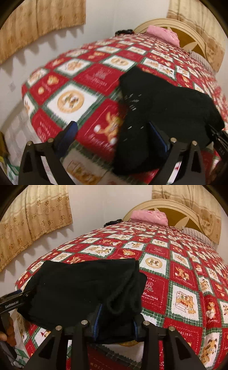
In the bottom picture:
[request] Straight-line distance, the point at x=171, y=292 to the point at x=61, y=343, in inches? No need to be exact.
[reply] 8 in
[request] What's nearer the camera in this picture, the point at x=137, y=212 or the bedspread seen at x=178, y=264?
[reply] the bedspread seen at x=178, y=264
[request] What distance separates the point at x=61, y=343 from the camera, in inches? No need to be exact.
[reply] 2 in
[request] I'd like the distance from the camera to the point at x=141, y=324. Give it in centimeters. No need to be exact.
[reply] 7 cm
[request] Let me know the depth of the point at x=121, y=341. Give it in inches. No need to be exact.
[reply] 4 in
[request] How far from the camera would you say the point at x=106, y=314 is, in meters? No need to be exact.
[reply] 0.09 m
